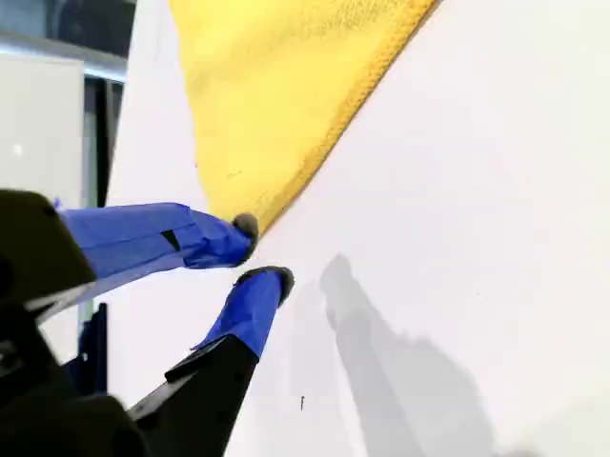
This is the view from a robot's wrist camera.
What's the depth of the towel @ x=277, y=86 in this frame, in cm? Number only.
16.8
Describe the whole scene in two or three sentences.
A robot gripper with blue-wrapped fingers and dark tips reaches in from the left over a white surface. A yellow cloth lies near the top, with one corner close to the fingertips. A soft grey shadow falls on the surface to the right of the gripper.
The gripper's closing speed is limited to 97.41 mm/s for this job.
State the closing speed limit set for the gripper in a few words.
97.41 mm/s
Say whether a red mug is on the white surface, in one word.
No
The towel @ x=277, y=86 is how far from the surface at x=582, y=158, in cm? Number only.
11.3
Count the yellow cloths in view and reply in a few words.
One yellow cloth
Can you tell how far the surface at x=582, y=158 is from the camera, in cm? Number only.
8.7
